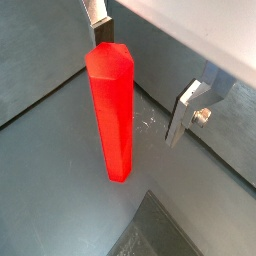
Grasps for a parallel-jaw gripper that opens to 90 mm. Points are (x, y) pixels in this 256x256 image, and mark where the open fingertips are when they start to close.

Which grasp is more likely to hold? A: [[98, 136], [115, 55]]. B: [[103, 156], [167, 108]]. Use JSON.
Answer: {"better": "A", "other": "misses"}

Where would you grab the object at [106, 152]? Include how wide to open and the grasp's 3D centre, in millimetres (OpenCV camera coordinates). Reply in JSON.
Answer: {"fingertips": [[77, 95], [144, 86]], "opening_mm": 61, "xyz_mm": [-12, -27, 144]}

